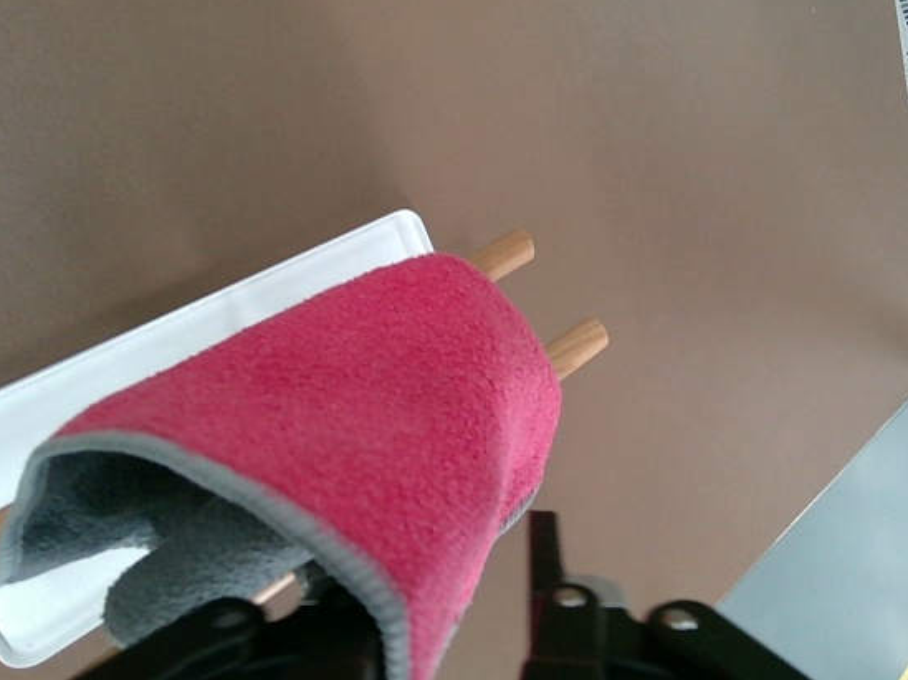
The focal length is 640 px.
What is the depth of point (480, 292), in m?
0.170
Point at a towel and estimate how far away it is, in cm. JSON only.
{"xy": [364, 434], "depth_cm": 12.0}
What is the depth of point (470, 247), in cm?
36.2
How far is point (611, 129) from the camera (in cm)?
41.8
